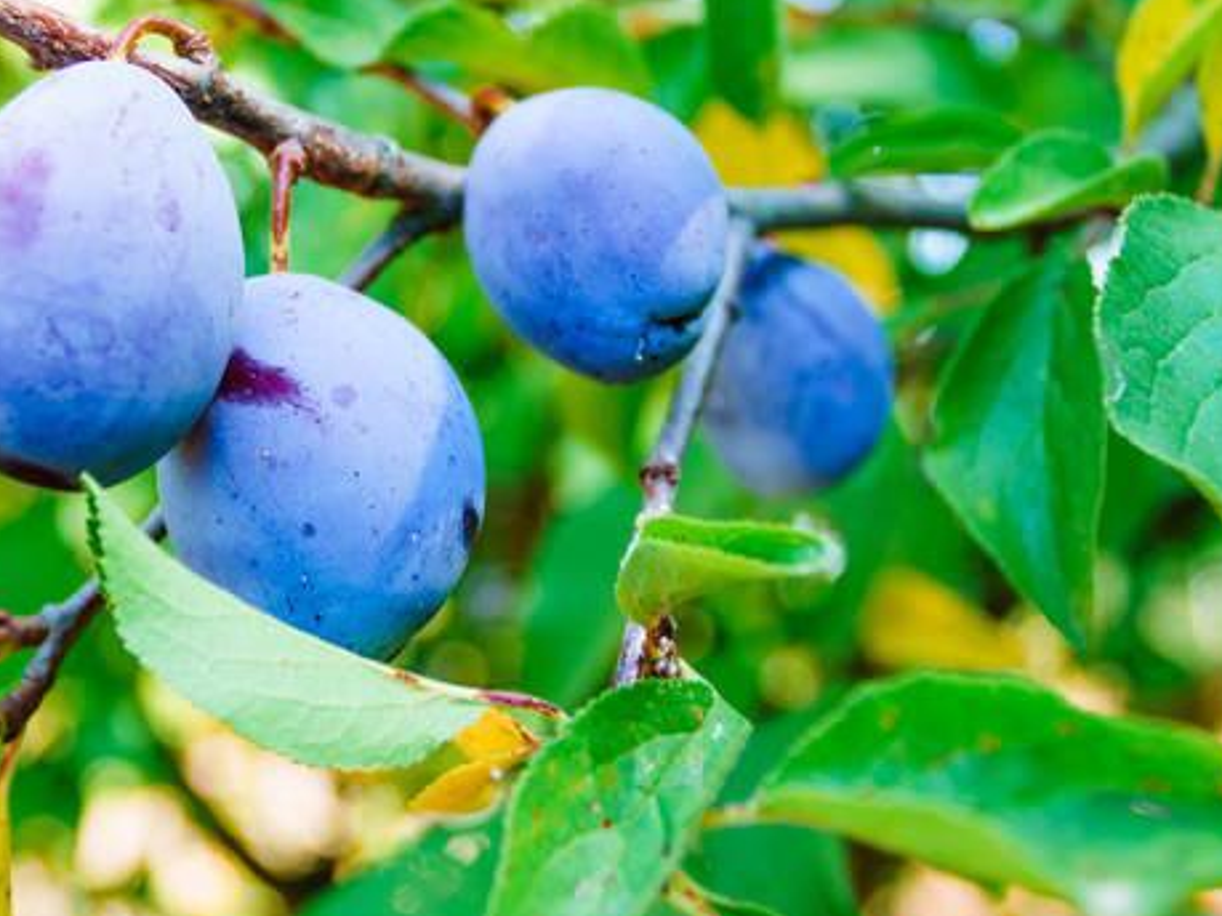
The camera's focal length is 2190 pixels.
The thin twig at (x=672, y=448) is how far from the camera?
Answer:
It's roughly 25.7 cm from the lens.
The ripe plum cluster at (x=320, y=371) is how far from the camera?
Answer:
It's roughly 24.6 cm from the lens.
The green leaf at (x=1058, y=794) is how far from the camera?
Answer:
It's roughly 19.4 cm from the lens.
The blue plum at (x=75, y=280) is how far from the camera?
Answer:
It's roughly 22.8 cm from the lens.
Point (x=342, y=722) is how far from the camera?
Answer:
It's roughly 21.4 cm from the lens.
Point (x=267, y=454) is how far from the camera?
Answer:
It's roughly 24.2 cm from the lens.
